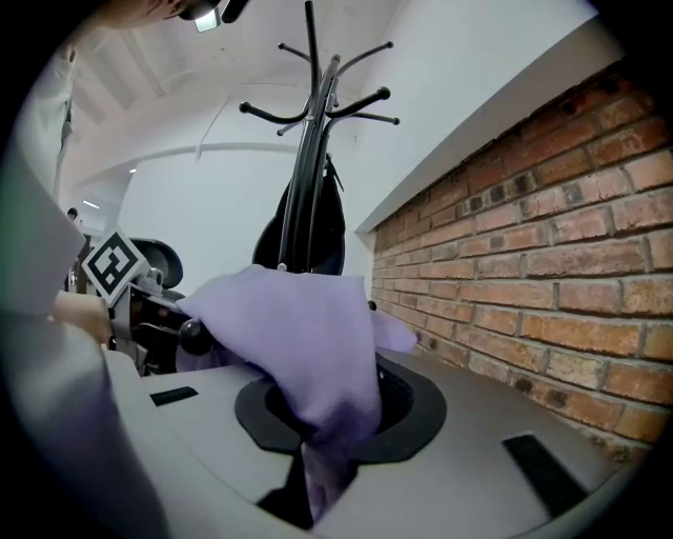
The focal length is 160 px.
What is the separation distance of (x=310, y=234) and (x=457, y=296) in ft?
1.36

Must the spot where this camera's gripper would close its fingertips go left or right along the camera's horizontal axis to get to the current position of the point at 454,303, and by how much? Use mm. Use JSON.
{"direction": "right", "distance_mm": 323}

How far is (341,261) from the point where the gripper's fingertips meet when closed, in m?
0.15

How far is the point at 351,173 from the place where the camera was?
3.719ft

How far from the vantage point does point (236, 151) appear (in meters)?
1.04

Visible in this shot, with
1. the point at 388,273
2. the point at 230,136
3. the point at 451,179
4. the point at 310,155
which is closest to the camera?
the point at 310,155

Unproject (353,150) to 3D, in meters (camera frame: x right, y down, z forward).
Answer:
(0.116, -1.007, 1.177)

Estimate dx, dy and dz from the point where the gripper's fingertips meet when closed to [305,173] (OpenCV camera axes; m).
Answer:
(-0.043, -0.190, 0.101)

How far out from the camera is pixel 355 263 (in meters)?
1.02

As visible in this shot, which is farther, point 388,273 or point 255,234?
point 255,234

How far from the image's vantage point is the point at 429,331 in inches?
17.95

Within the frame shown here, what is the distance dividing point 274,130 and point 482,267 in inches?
65.96

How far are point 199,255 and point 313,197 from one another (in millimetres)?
1256

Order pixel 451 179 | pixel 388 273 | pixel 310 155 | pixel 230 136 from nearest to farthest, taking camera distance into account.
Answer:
pixel 310 155 < pixel 451 179 < pixel 388 273 < pixel 230 136

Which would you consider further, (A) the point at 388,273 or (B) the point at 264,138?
(B) the point at 264,138

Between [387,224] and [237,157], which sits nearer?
[387,224]

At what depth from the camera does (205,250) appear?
3.167 feet

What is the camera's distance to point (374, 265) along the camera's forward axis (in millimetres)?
996

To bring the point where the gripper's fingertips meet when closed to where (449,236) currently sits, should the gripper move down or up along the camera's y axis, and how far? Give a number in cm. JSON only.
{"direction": "up", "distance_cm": 14.8}

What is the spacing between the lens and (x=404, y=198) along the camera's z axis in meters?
0.56

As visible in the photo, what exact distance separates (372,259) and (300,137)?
1.17m

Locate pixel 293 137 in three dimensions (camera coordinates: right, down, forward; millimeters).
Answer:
(-387, -1088, 1081)

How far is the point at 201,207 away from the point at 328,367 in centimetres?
149.5

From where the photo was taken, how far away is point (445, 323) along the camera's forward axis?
400mm

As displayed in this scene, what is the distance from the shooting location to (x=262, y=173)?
107.4 cm

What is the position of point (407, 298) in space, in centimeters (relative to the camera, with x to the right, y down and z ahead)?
(27.3, 12.6, 61.1)
